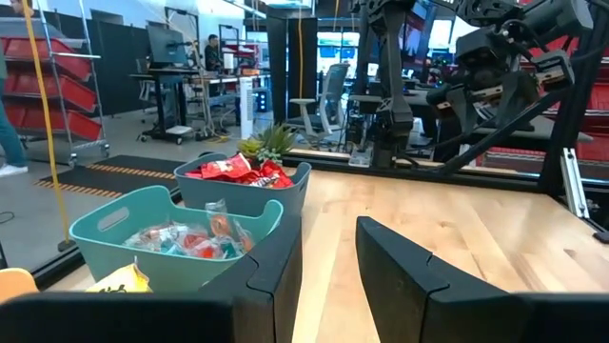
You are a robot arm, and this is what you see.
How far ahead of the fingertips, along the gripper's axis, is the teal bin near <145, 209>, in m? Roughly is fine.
0.27 m in the pointing direction.

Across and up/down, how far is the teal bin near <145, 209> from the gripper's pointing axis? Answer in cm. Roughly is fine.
To line the gripper up with the teal bin near <145, 209> in its own frame, it should move 22 cm to the left and 13 cm down.

